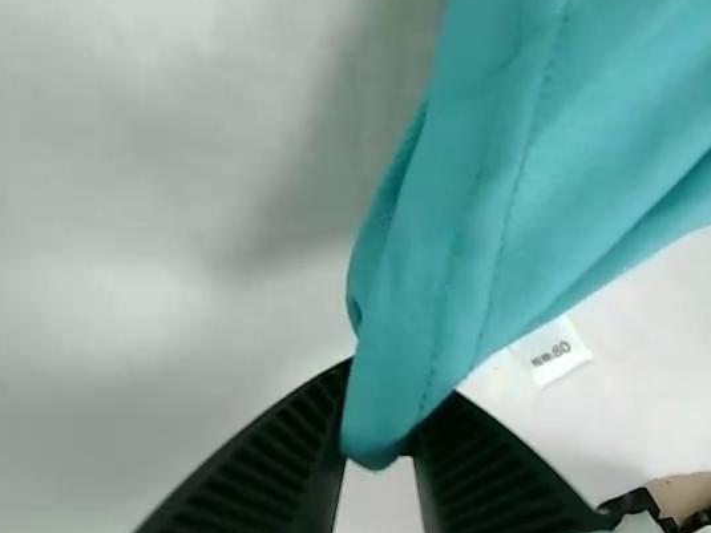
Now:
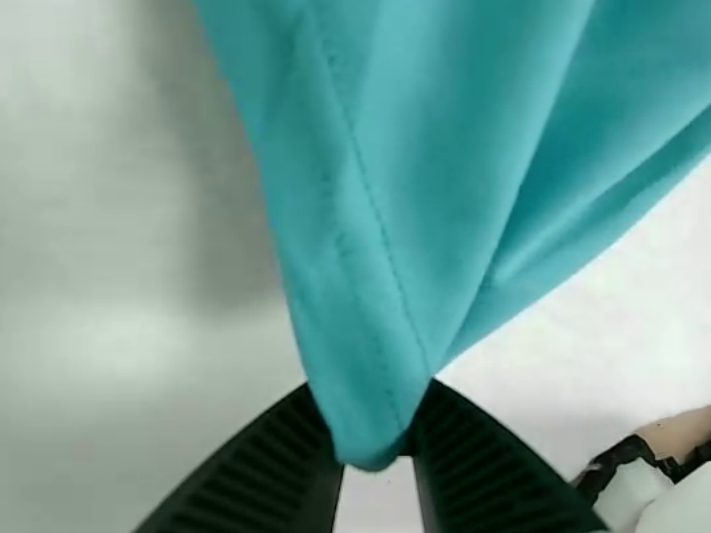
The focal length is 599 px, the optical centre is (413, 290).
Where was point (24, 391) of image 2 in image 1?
[111, 320]
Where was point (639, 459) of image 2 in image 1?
[645, 511]
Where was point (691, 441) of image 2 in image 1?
[693, 505]
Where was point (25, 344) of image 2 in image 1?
[129, 275]
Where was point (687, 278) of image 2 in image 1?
out of view
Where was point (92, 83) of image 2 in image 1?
[269, 48]
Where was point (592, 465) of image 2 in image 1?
[600, 509]
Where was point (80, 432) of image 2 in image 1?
[147, 372]
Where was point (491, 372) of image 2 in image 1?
[531, 394]
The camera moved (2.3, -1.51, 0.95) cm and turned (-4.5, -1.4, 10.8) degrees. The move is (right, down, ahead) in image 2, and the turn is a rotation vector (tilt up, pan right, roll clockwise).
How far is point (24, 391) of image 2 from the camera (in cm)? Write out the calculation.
Match in image 1: (111, 320)
Lens distortion: small
Without the rotation = (111, 320) rotated by (4.5, 1.4, -10.8) degrees = (137, 327)
Parallax in x = 137 − 24 = 113 px
Pixels from centre = 137 − 413 = -276 px
Depth = (focal length × move right − pixels from centre × move ahead) ÷ parallax = (599 × 2.3 − (-276) × 0.95) ÷ 113 = (1377.7 − (-262.2)) ÷ 113 = 1639.9 ÷ 113 = 14.5 cm
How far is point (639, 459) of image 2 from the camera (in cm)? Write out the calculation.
Match in image 1: (645, 511)
Lens distortion: small
Without the rotation = (645, 511) rotated by (4.5, 1.4, -10.8) degrees = (689, 414)
Parallax in x = 689 − 639 = 50 px
Pixels from centre = 689 − 413 = 276 px
Depth = (focal length × move right − pixels from centre × move ahead) ÷ parallax = (599 × 2.3 − 276 × 0.95) ÷ 50 = (1377.7 − 262.2) ÷ 50 = 1115.5 ÷ 50 = 22.3 cm
